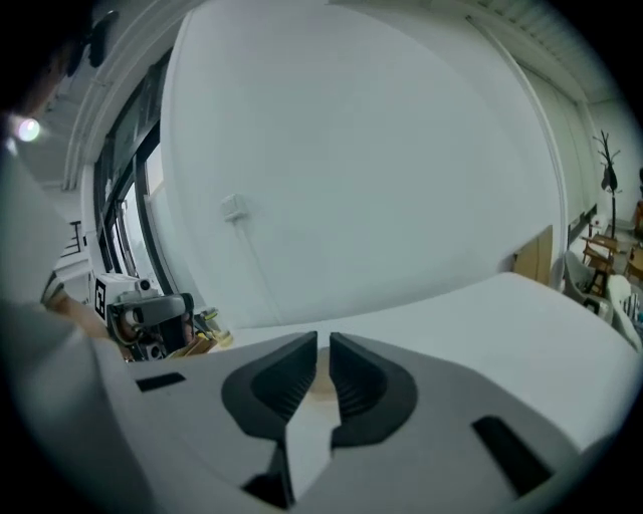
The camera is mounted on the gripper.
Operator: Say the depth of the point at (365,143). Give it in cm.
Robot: about 42.1 cm
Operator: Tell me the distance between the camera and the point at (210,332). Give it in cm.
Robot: about 50.7 cm
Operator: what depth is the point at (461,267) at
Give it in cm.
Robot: about 47.5 cm
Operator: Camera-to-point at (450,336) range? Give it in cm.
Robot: about 25.9 cm
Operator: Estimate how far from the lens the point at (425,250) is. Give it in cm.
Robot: about 47.9 cm
